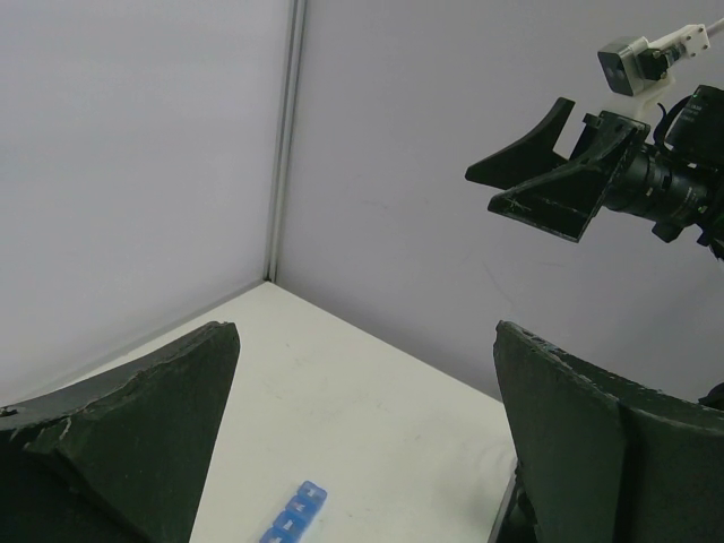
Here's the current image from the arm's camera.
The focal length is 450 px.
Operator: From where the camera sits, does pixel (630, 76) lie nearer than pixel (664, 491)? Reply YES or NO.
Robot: NO
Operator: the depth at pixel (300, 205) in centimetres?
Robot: 106.6 centimetres
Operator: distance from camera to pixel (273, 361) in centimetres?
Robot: 89.2 centimetres
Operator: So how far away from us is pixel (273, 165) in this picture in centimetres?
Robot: 102.6 centimetres
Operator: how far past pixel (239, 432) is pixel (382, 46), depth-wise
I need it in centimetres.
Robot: 11.1 centimetres
